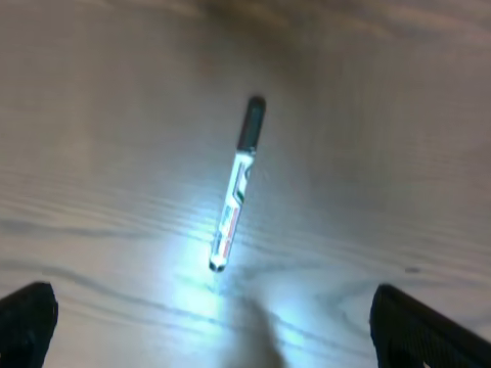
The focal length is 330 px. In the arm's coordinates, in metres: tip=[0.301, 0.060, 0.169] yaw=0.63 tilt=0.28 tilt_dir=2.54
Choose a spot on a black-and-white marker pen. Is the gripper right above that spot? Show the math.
Black-and-white marker pen: at (235, 189)
Going straight down, the gripper lands at: (228, 188)
Offset right in the image ≈ 0.006 m
Offset up in the image ≈ -0.001 m
Image right, in the arm's axes = (cos(yaw), sin(yaw)) = (cos(0.63), sin(0.63)) = (0.808, 0.589)
Image up, in the arm's axes = (-sin(yaw), cos(yaw)) = (-0.589, 0.808)
Move = offset right * image right + offset up * image up = 0.006 * (0.808, 0.589) + (-0.001) * (-0.589, 0.808) = (0.005, 0.003) m
New position = tip + move = (0.301, 0.060) + (0.005, 0.003) = (0.306, 0.063) m
Length of the move = sqrt(0.005^2 + 0.003^2) = 0.006 m
Lined up (within 0.02 m)? 0.006 < 0.02, so yes
